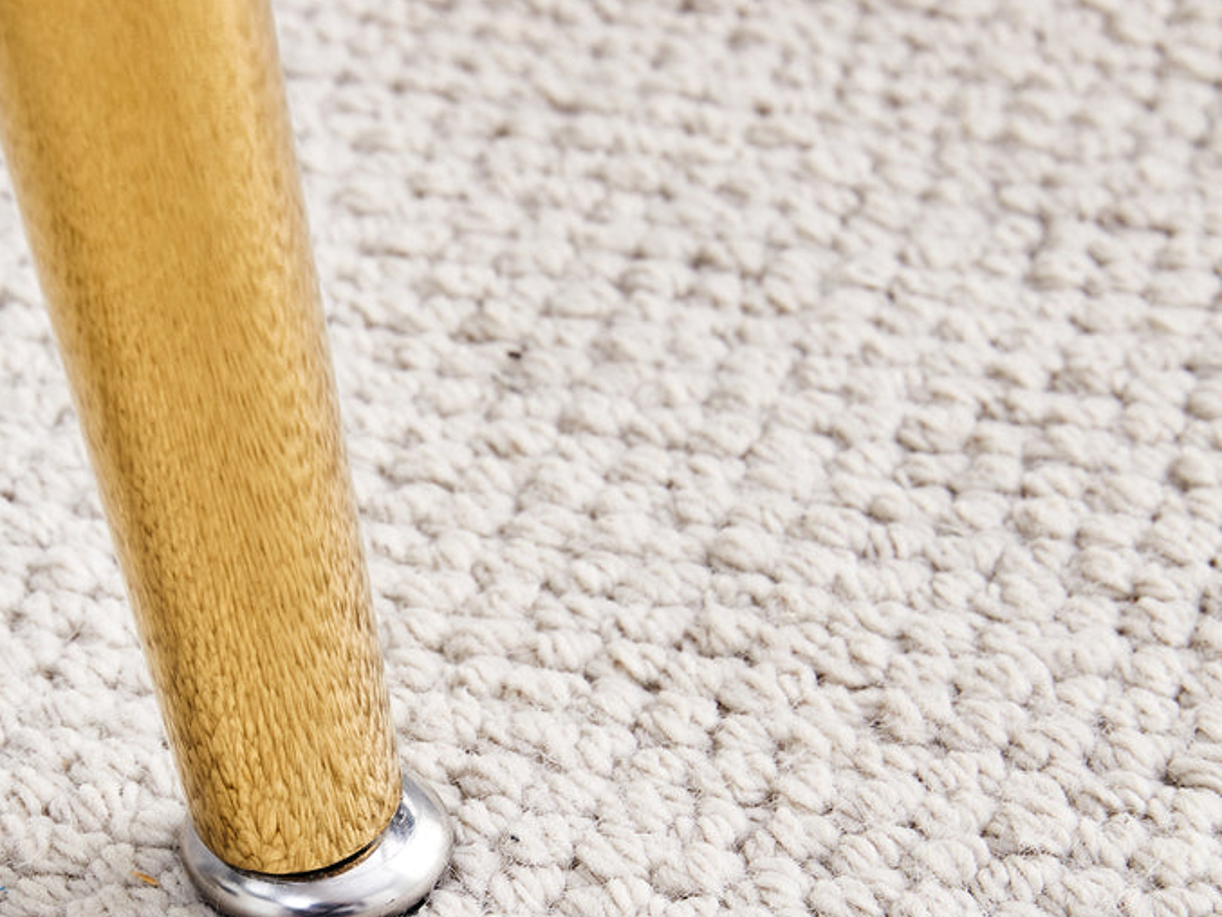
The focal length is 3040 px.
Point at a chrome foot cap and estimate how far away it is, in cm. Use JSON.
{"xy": [338, 887], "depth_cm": 31.9}
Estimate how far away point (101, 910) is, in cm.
32.5
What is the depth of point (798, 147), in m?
0.398
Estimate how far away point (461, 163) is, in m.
0.399
